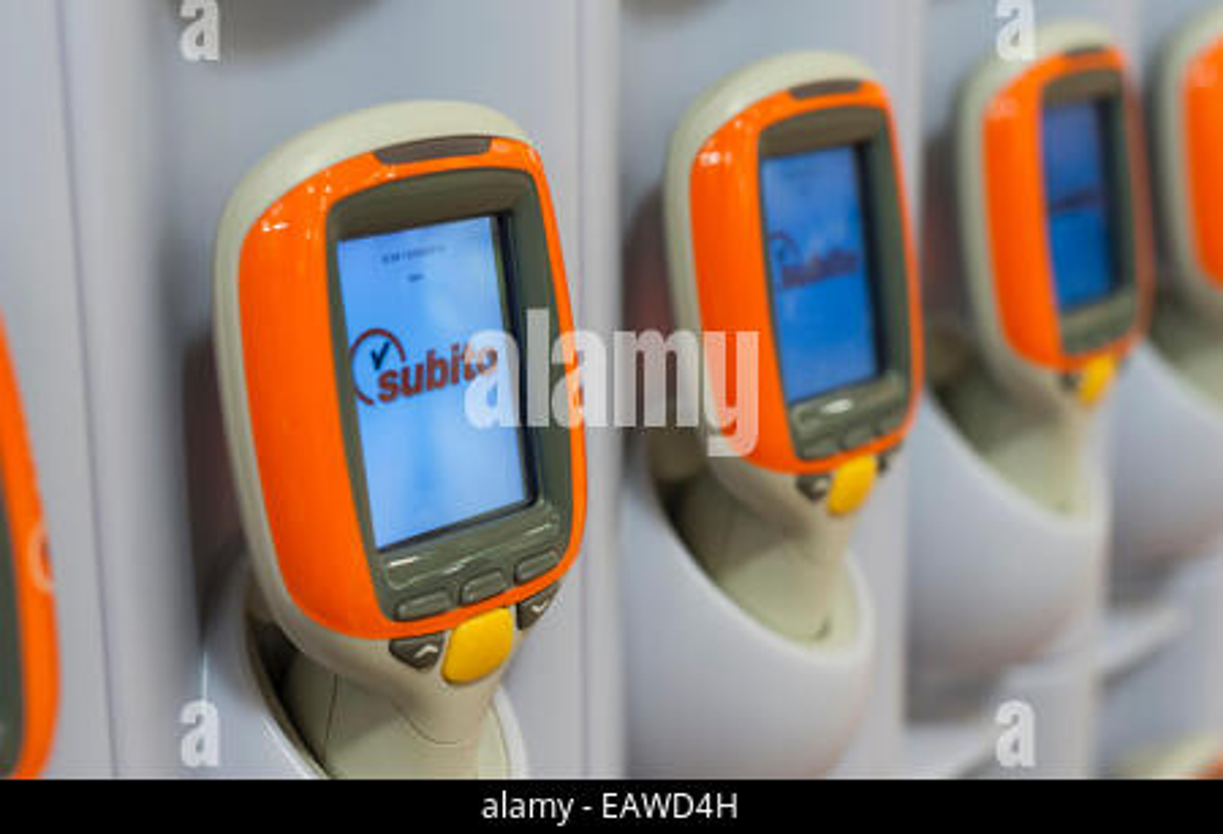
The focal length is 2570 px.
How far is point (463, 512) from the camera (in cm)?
57.7
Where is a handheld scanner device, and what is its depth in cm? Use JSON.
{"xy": [395, 397], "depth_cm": 56.2}
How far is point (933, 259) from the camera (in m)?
0.814
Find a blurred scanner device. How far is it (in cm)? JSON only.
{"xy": [805, 319], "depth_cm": 66.3}
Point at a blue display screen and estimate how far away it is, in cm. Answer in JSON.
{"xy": [428, 376], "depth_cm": 57.0}
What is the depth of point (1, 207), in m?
0.529
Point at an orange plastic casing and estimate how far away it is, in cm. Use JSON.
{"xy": [316, 395], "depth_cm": 53.5}
